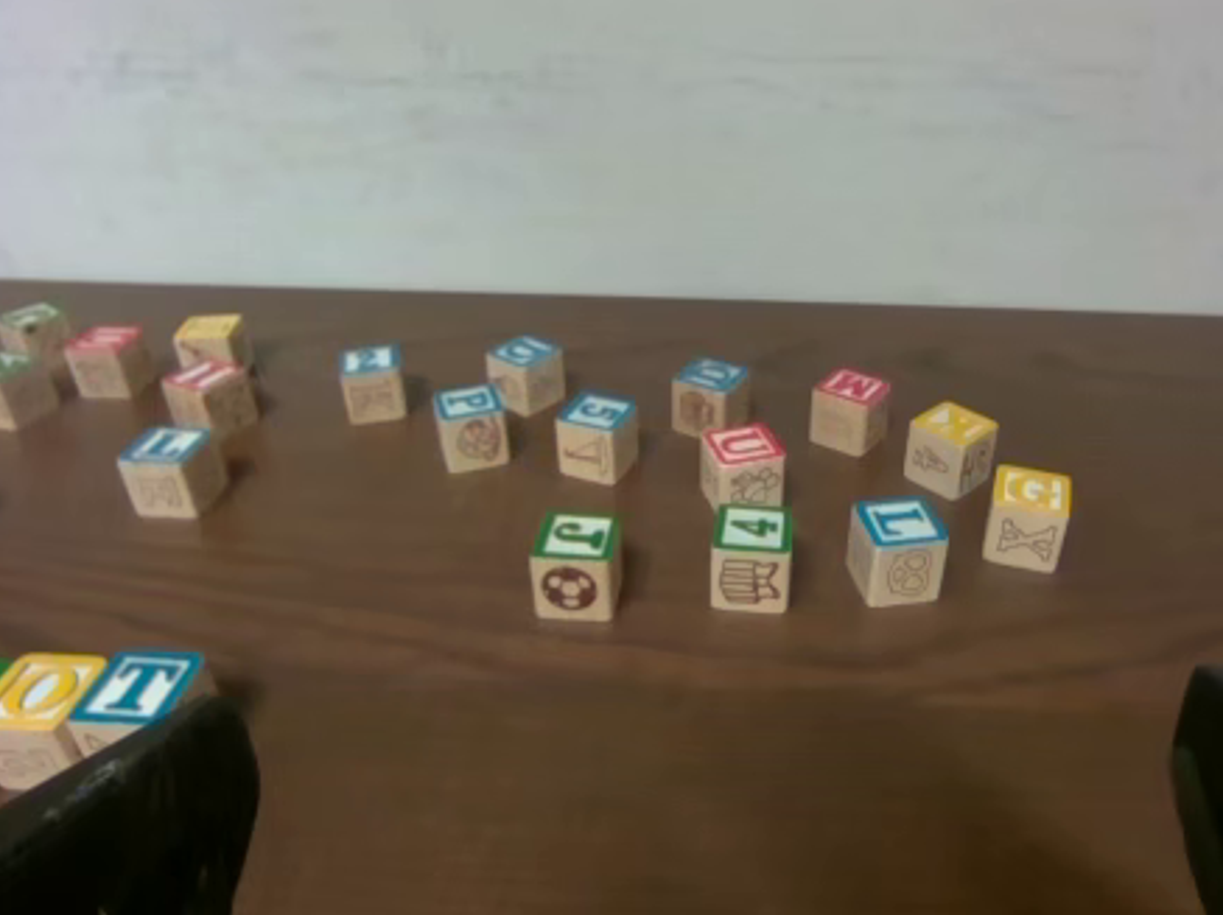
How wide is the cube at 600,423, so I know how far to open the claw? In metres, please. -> 0.038m
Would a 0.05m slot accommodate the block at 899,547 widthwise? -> yes
